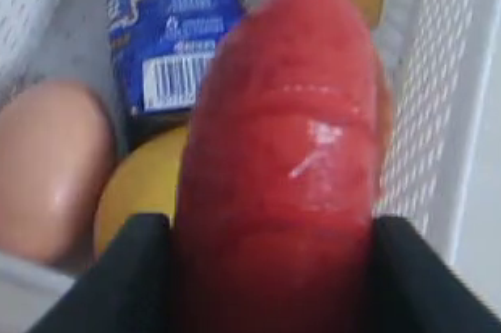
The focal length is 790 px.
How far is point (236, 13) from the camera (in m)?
0.246
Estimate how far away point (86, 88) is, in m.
0.251
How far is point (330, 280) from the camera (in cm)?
9.4
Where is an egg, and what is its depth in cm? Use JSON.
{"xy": [46, 155], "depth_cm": 23.1}
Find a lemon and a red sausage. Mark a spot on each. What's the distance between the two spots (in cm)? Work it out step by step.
Lemon: pixel (143, 185), depth: about 22.0 cm
Red sausage: pixel (290, 120), depth: about 10.0 cm
Difference in the image plane: about 4.6 cm
Depth difference = 22.0 - 10.0 = 12.0 cm
Straight-line distance = sqrt(difference in the image plane^2 + depth difference^2) = sqrt(4.6^2 + 12.0^2) = 12.9 cm
